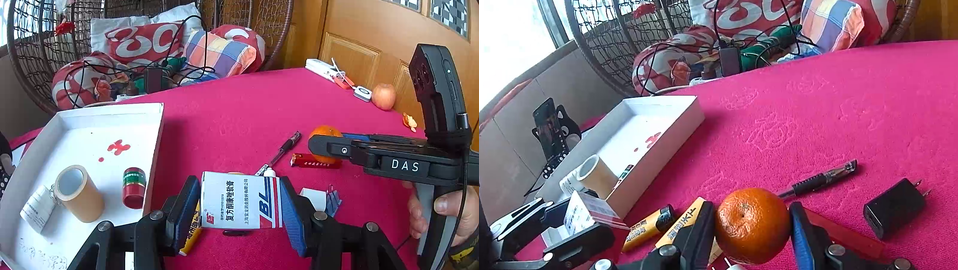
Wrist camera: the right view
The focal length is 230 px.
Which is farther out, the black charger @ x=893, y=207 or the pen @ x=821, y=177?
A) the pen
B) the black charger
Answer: A) the pen
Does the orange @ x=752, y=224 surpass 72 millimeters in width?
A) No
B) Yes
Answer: A) No
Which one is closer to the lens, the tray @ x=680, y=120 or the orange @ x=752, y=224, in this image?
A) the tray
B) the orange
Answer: B) the orange
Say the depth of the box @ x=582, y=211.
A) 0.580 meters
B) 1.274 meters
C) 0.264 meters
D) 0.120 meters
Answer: D) 0.120 meters
